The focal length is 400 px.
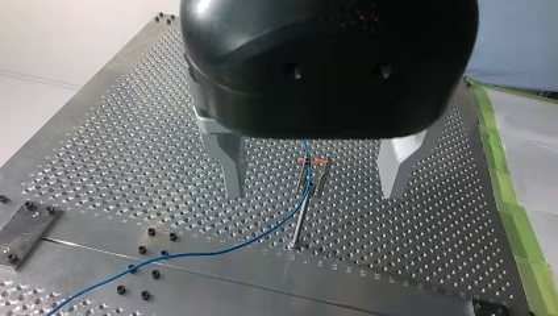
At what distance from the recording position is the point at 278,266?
0.54m

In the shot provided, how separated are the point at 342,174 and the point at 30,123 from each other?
1553 mm

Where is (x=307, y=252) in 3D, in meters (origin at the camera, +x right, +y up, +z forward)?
(0.034, -0.116, 0.567)

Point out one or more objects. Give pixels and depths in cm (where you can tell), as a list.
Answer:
- post (302,213): 52.6 cm
- cable (220,252)

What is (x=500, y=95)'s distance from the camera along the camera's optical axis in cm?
99.8

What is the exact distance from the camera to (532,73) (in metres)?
1.05

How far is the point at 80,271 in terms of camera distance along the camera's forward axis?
496 millimetres

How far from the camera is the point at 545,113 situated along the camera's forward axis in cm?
96.2

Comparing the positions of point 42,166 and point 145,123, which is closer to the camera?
point 42,166

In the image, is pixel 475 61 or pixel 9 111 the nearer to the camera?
pixel 475 61

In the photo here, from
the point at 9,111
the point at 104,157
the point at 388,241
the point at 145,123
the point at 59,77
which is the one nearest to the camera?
the point at 388,241

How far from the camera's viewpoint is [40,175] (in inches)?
23.50

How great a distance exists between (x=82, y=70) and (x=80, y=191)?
144.0cm

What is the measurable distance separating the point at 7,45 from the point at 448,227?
1972 mm

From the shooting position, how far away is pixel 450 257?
1.957 feet

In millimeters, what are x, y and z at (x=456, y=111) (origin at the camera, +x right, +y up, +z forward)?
(388, 133, 903)

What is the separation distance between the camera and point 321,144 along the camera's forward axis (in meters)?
0.75

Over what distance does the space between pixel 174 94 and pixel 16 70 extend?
1.50m
